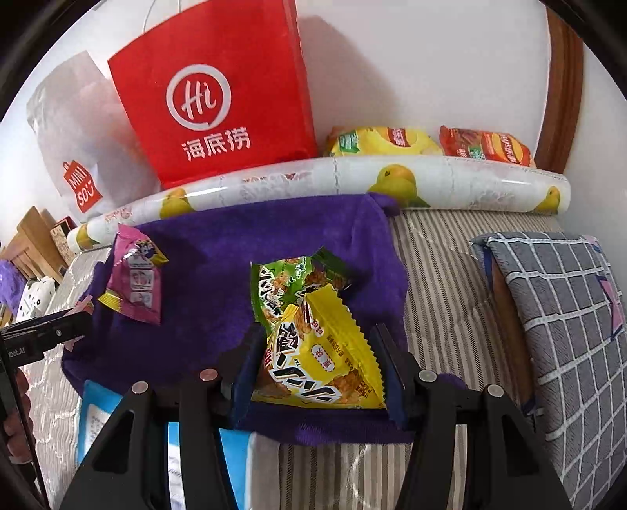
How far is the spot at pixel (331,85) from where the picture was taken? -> It's 28.1 cm away.
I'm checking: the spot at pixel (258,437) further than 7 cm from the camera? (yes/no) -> Yes.
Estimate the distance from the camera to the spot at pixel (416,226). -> Estimated at 24.8 cm.
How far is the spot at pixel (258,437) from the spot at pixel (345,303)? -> I'd say 12.2 cm.
